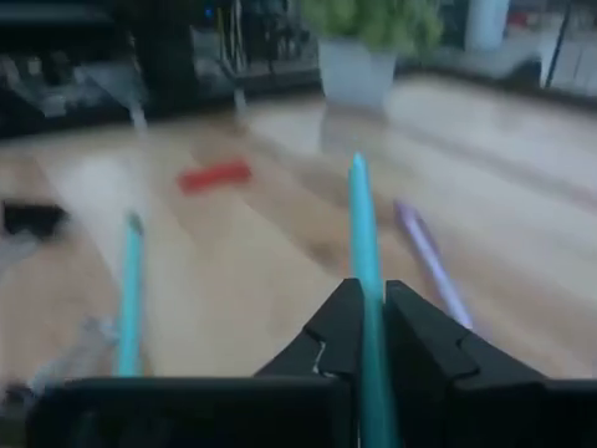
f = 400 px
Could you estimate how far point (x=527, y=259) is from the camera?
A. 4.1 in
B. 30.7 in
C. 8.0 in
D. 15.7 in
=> C.
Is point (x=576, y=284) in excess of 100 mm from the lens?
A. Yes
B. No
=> A.
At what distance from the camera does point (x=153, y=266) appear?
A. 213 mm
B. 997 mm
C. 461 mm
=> A.
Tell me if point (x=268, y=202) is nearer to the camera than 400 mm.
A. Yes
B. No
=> A.
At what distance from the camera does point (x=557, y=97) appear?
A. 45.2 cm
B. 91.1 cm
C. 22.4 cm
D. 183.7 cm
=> A.
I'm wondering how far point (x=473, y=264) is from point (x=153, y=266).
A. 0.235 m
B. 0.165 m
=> B.
